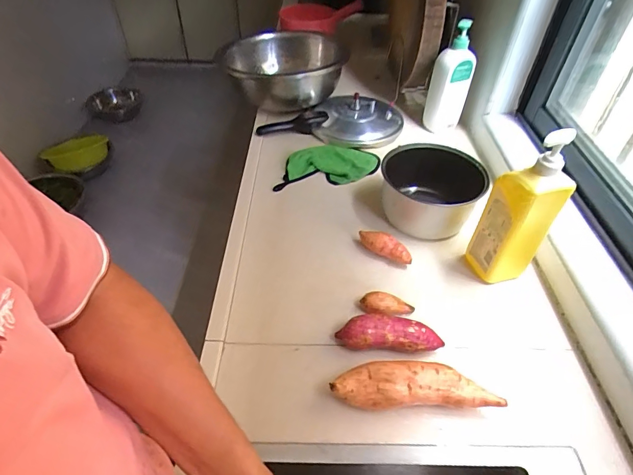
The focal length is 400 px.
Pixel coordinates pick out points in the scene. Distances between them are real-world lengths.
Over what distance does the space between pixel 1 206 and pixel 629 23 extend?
1.172m

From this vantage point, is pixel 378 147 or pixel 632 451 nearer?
pixel 632 451

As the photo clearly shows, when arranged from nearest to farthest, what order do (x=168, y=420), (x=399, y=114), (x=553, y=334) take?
1. (x=168, y=420)
2. (x=553, y=334)
3. (x=399, y=114)

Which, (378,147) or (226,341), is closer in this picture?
(226,341)

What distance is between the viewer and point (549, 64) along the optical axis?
0.906 metres

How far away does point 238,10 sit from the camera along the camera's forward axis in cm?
253.7

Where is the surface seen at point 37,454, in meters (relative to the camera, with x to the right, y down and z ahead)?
(-0.167, 0.130, 0.240)

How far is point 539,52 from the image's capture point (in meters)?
0.930

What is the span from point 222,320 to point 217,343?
4.4 centimetres

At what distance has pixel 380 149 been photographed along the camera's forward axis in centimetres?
102.8

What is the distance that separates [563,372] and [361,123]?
2.379 ft

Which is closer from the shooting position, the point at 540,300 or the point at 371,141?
the point at 540,300

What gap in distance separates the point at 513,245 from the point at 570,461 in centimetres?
32.4

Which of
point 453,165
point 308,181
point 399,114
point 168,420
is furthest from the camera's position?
point 399,114

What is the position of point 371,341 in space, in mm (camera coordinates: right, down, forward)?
(81, 155, 594)

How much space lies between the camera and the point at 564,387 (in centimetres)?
59.7

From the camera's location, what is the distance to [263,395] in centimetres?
57.9

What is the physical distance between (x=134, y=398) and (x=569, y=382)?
1.967ft

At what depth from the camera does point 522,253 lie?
0.704m

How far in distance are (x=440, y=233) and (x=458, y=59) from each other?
1.595ft

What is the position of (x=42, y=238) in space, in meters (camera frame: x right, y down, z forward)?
(-0.203, 0.001, 0.297)

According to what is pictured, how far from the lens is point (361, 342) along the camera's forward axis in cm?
59.7

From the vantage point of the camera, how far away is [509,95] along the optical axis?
1.059 m
